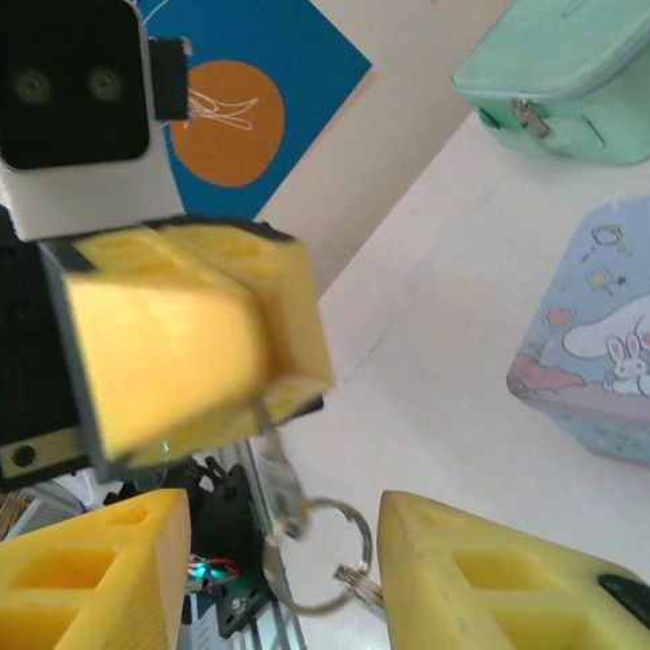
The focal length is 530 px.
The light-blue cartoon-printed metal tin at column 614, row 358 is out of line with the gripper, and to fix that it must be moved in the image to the left.
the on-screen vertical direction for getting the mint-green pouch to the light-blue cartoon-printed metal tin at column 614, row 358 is down
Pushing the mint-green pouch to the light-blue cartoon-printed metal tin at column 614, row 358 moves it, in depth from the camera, closer
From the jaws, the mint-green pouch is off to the right as seen in the photo.
